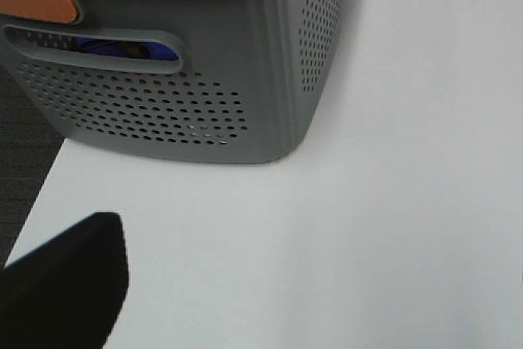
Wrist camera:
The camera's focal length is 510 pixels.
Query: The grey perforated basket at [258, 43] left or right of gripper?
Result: Left.
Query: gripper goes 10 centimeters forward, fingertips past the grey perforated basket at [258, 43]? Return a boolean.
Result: False
